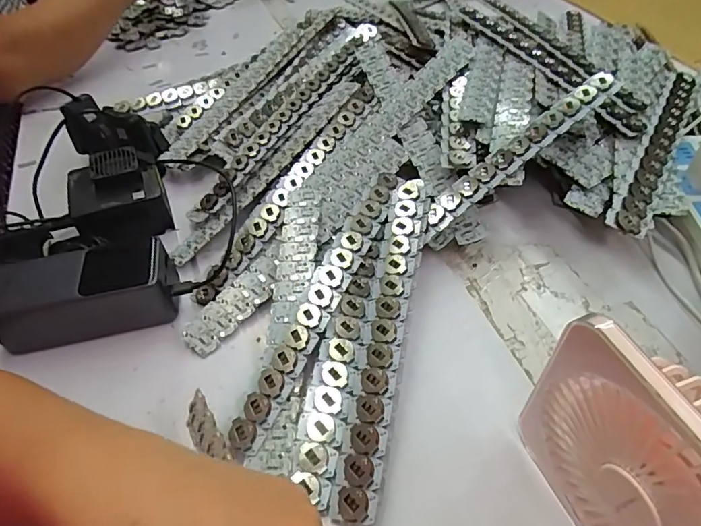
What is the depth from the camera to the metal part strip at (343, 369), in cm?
34.9
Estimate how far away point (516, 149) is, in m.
0.384
